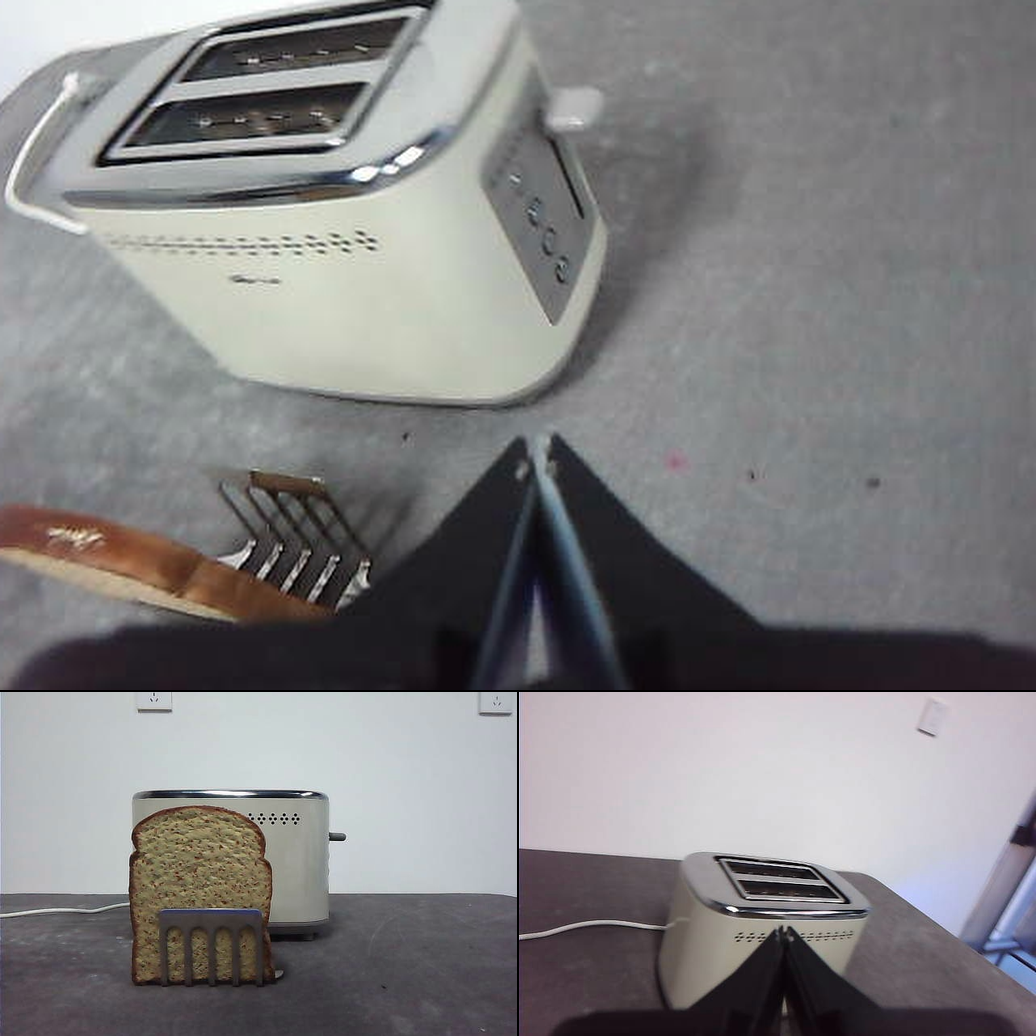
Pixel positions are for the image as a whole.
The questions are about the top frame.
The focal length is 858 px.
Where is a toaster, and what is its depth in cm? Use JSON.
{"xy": [342, 210], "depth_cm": 36.0}
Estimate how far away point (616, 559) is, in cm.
9.1
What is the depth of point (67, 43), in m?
1.071
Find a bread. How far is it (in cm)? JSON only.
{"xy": [121, 563], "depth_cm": 32.1}
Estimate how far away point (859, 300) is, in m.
0.447
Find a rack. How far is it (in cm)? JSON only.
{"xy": [292, 538], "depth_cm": 46.4}
